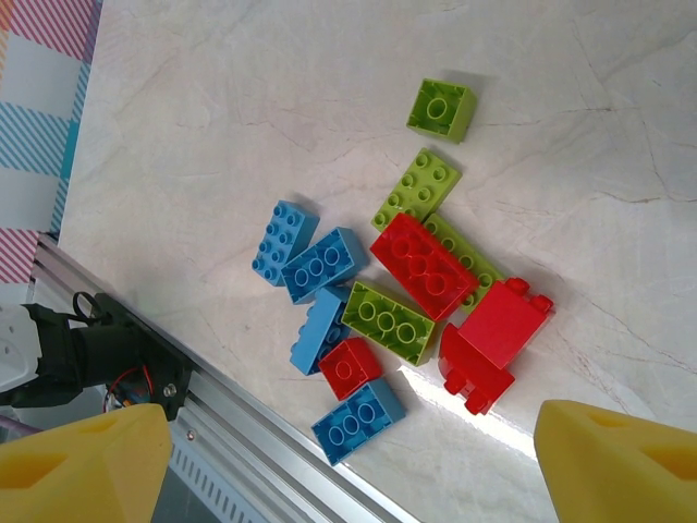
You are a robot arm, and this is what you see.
What is the longest measurement of the long red brick? Use centimetres. No need to be exact. Say it as you would aloud. seven centimetres
Looking at the picture, what's the actual width of the long red brick? Use centimetres. No need to be exact. Say it as you would aloud. four centimetres
What depth would a depth sensor at the camera report for the long red brick? Use centimetres. No need to be exact. Say it as you would aloud. twenty-six centimetres
What depth does the camera see the single lime square at? Use centimetres. No need to be exact. Say it as you would aloud. twenty-seven centimetres
